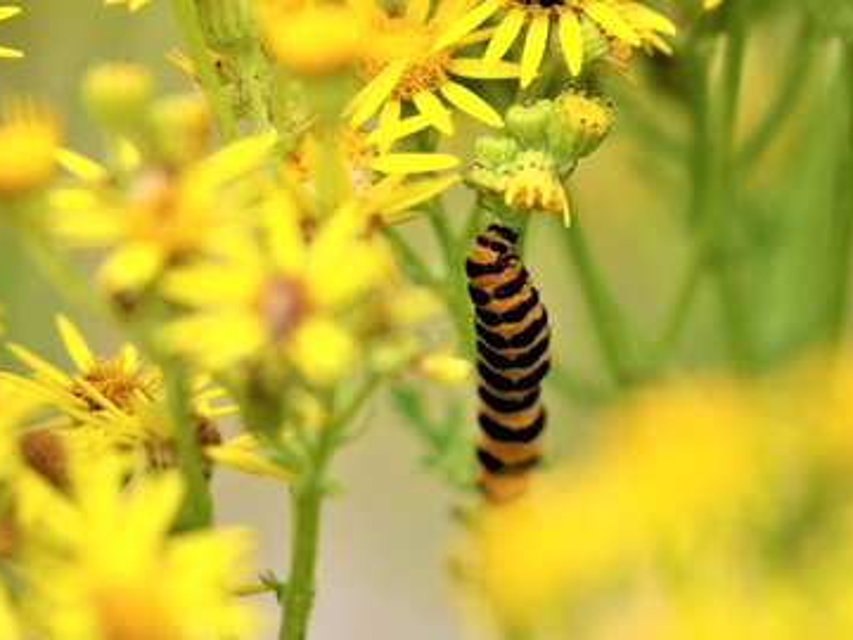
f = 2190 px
How far is point (560, 145) to the caterpillar body segment seen at (508, 363)?
20 mm
So how far is the unopened bud cluster seen at (539, 152) from the yellow flower seen at (162, 214)?
40 mm
Please compare the unopened bud cluster seen at (539, 152) and the ragwort flower seen at (276, 297) and say which is nearer to the camera.
the ragwort flower
Can you tell how far the caterpillar body segment is from the camera?
190 mm
Which is further into the scene, the yellow petal seen at (413, 193) or point (844, 453)?
point (844, 453)
